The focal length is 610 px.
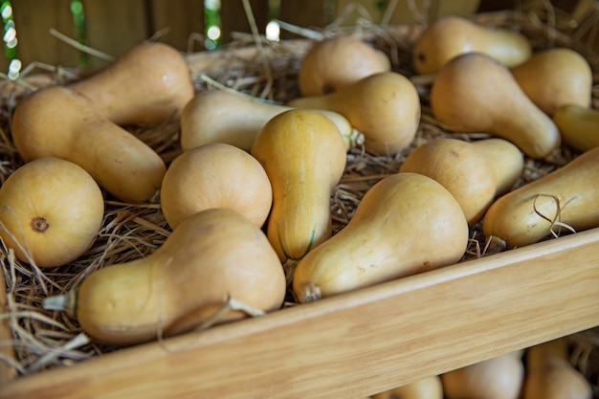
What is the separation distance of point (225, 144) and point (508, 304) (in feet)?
1.29

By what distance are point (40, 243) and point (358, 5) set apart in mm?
981

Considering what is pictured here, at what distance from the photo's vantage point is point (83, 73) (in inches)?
40.8

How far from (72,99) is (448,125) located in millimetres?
588

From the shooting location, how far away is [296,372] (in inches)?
23.6

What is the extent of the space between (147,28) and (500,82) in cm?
87

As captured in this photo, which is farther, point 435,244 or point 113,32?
point 113,32

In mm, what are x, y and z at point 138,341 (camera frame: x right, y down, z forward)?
(-153, 134, 577)

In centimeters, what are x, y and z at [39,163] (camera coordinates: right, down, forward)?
(-31, -4, 72)

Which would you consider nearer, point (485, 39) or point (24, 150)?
point (24, 150)

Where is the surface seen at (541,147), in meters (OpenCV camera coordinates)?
(0.37, -0.08, 0.94)

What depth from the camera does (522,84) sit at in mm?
1058

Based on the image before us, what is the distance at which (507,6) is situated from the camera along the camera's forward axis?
4.92 feet

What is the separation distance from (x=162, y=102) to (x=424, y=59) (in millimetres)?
506

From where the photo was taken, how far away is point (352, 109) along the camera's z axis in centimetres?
91

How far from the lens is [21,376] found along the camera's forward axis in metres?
0.52

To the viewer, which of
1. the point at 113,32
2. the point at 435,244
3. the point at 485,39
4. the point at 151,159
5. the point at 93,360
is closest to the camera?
the point at 93,360

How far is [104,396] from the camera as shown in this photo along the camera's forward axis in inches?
20.3

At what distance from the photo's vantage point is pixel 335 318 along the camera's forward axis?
575 millimetres

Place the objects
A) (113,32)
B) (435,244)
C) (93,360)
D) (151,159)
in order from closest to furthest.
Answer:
(93,360) < (435,244) < (151,159) < (113,32)

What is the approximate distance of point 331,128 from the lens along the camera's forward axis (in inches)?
31.1

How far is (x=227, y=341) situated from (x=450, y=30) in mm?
809
